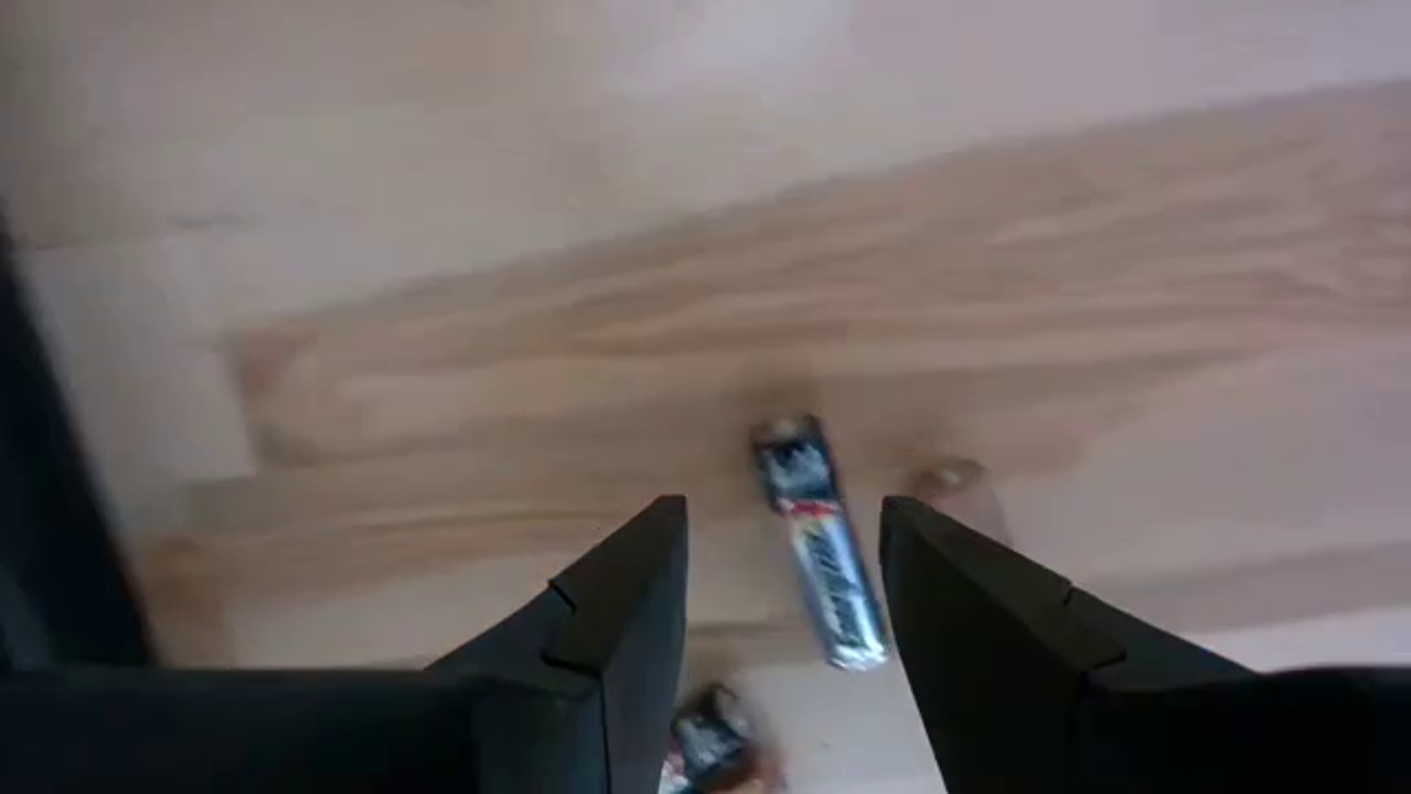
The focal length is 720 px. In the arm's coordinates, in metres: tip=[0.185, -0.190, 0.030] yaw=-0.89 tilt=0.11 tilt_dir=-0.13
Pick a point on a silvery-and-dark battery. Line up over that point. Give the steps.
Silvery-and-dark battery: pixel (821, 552)
Where the gripper would land: (757, 477)
Offset right in the image ≈ 0.011 m
Offset up in the image ≈ -0.013 m
Image right, in the arm's axes = (cos(yaw), sin(yaw)) = (cos(-0.89), sin(-0.89)) = (0.629, -0.777)
Image up, in the arm's axes = (-sin(yaw), cos(yaw)) = (0.777, 0.629)
Move = offset right × image right + offset up × image up = 0.011 × (0.629, -0.777) + (-0.013) × (0.777, 0.629) = (-0.003, -0.017) m
New position = tip + move = (0.185, -0.190) + (-0.003, -0.017) = (0.182, -0.207) m
Distance to move = √((-0.003)² + (-0.017)²) = 0.017 m
Lined up to begin with (within 0.02 m)? 0.017 < 0.02, so yes
